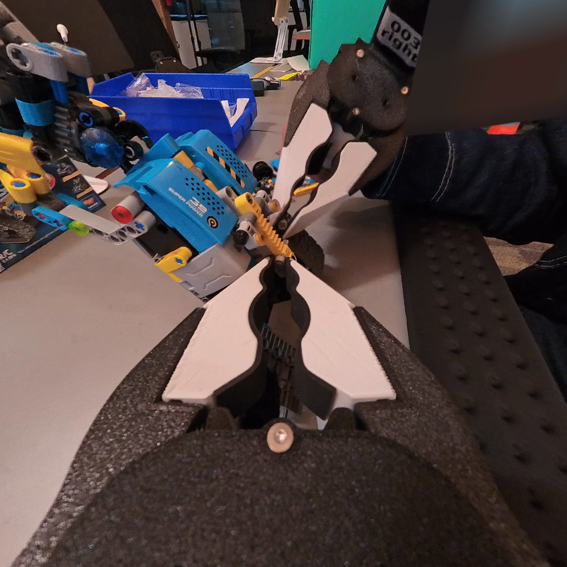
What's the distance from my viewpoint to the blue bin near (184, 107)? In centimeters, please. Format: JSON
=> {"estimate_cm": 40.2}
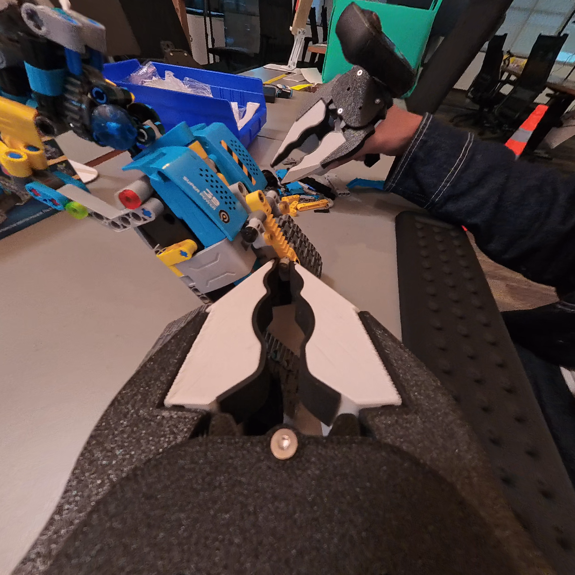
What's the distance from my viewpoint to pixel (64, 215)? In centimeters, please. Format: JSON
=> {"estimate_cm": 30.9}
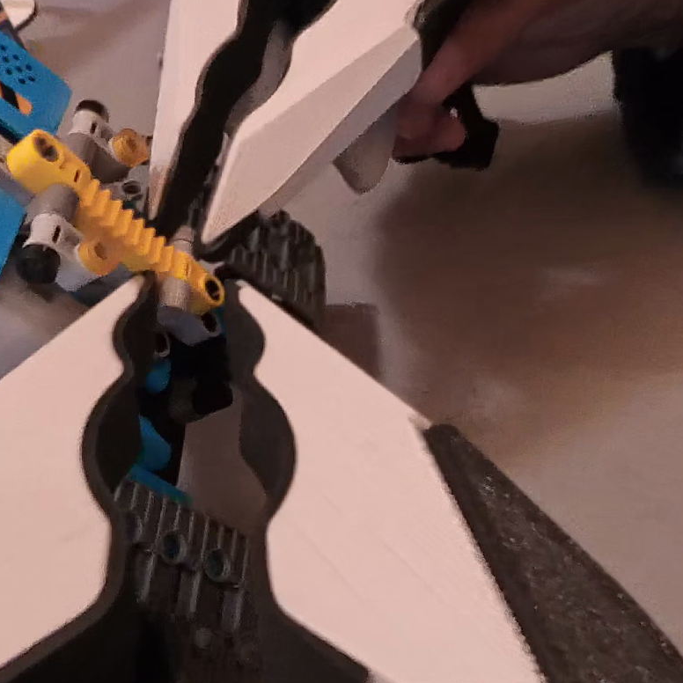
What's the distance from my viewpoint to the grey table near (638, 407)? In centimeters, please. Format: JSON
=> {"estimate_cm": 24.6}
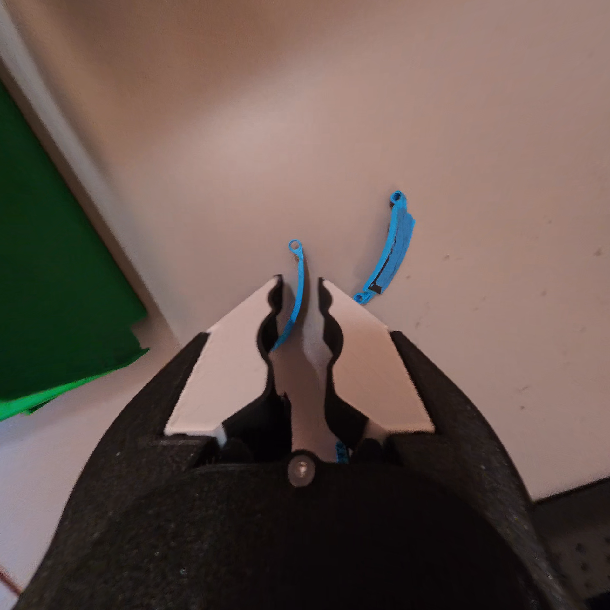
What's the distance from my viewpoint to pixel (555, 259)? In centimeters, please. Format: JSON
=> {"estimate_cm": 16.9}
